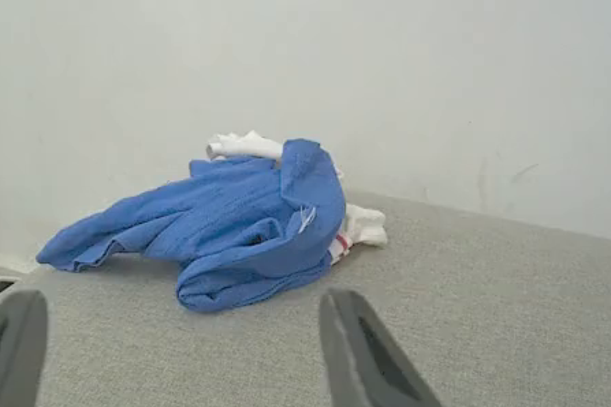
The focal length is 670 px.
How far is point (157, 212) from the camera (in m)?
0.451
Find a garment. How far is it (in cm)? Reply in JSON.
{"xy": [243, 224], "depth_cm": 44.0}
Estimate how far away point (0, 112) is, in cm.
100.2
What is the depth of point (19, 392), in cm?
9.0
